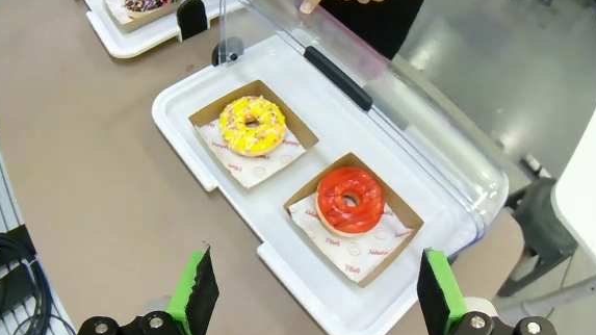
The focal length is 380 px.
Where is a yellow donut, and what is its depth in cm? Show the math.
Position in the image: (252, 121)
Edges: (224, 139), (280, 112)
Size in the image = sqrt((280 - 224)^2 + (139 - 112)^2) = 62 px
True size ≈ 9.0 cm
Distance = focal length * true size / size in the image = 380 * 9.0 / 62 = 55.2 cm
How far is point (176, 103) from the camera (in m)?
0.541
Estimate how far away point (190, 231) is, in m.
0.464
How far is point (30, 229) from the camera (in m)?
0.422
